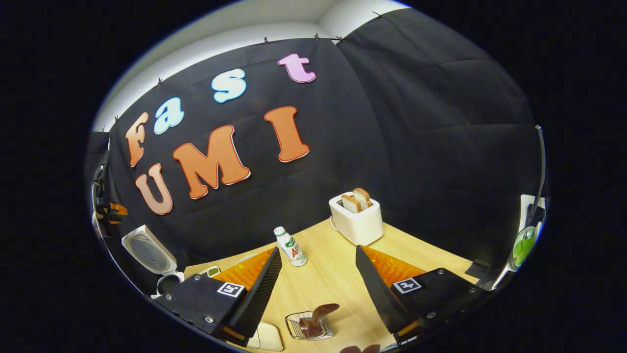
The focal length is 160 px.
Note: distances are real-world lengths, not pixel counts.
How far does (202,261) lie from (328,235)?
2.719ft

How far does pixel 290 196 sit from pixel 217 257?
2.070 ft

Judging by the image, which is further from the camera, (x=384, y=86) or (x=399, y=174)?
(x=399, y=174)

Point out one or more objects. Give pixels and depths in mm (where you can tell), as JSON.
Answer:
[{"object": "wire chopstick holder", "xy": [307, 327]}, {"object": "table", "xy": [338, 274], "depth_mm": 387}]

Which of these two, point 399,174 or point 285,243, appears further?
point 399,174

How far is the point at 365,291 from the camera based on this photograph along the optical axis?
0.289 metres

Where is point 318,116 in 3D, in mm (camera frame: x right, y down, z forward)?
(24, -379, 775)

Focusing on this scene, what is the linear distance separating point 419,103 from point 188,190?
1249 millimetres

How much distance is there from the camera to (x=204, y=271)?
50.3 centimetres

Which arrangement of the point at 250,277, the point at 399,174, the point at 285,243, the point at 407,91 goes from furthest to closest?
the point at 399,174
the point at 407,91
the point at 285,243
the point at 250,277

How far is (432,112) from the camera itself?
0.512 metres

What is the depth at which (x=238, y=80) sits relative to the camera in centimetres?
60.4

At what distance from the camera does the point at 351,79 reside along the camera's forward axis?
79.2 cm

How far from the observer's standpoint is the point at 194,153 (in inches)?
23.25

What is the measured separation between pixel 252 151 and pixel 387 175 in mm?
827

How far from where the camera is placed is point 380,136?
0.906 metres

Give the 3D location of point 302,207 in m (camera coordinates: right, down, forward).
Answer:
(-0.062, 0.168, 0.821)

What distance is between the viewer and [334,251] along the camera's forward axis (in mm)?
502
